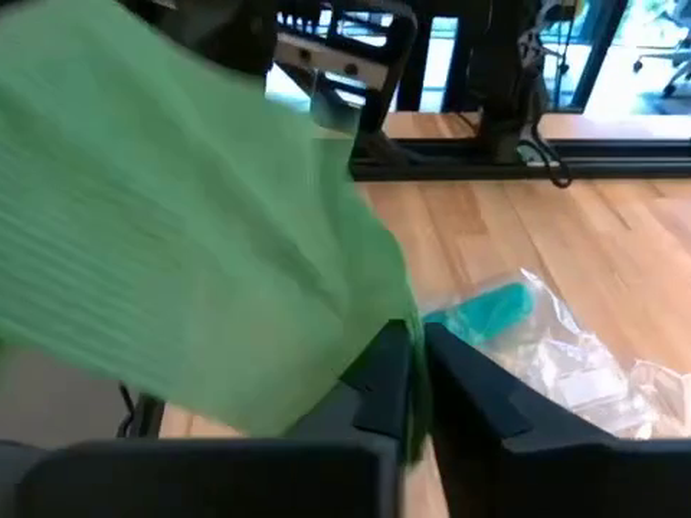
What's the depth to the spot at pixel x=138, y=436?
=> About 33.6 cm
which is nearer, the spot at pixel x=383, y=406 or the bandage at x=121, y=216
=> The spot at pixel x=383, y=406
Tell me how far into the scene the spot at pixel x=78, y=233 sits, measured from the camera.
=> About 10.0 cm
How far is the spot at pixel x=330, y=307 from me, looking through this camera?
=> About 12.0 cm
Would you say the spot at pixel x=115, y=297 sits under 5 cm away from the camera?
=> No
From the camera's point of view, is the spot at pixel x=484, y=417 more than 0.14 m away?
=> No
